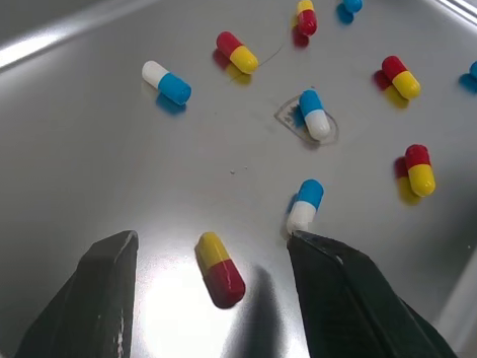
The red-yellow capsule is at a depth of one hundred ten millimetres.
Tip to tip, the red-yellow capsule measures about twenty-one millimetres.
